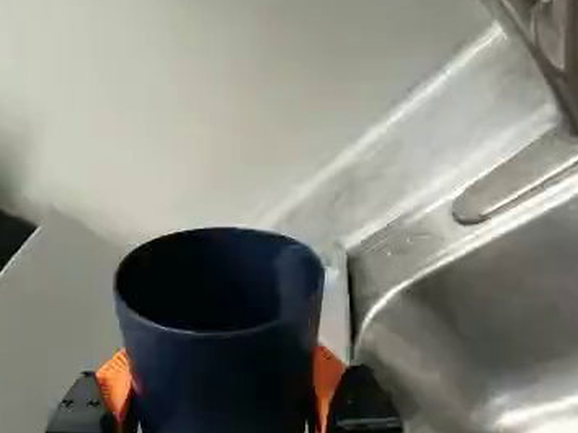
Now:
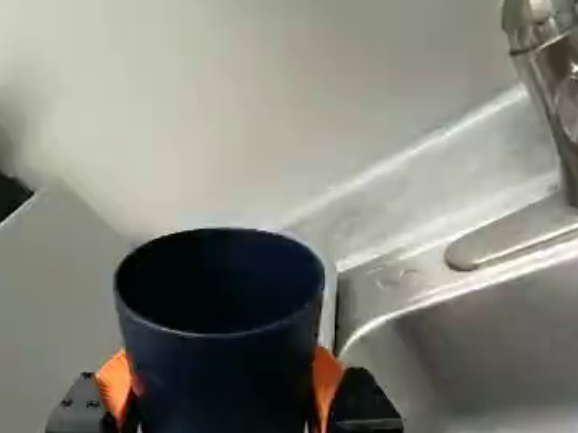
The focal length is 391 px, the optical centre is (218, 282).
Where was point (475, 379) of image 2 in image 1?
[507, 333]
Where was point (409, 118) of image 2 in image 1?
[388, 79]
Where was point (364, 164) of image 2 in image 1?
[353, 134]
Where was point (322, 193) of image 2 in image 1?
[316, 172]
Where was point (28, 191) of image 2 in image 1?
[32, 226]
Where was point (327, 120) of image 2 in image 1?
[306, 98]
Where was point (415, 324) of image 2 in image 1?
[430, 287]
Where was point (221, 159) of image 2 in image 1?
[209, 158]
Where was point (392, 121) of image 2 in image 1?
[372, 86]
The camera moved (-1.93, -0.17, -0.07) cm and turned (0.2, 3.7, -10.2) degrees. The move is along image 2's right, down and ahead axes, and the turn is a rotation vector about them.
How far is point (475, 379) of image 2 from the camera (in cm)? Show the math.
In image 1: (507, 333)
Lens distortion: small
Corrected for the turn = (507, 333) rotated by (-0.2, -3.7, 10.2) degrees = (457, 378)
Parallax in x = 457 - 475 = -18 px
Pixels from centre = 457 - 218 = 239 px
Depth = (focal length × move right - pixels from centre × move ahead) / parallax = (391 × (-1.93) - 239 × (-0.07)) / (-18) = (-754.63 - (-16.73)) / (-18) = -737.9 / (-18) = 41.0 cm
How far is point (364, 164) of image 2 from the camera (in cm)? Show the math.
In image 1: (353, 134)
Lens distortion: small
Corrected for the turn = (353, 134) rotated by (-0.2, -3.7, 10.2) degrees = (348, 162)
Parallax in x = 348 - 364 = -16 px
Pixels from centre = 348 - 218 = 130 px
Depth = (focal length × move right - pixels from centre × move ahead) / parallax = (391 × (-1.93) - 130 × (-0.07)) / (-16) = (-754.63 - (-9.1)) / (-16) = -745.53 / (-16) = 46.6 cm
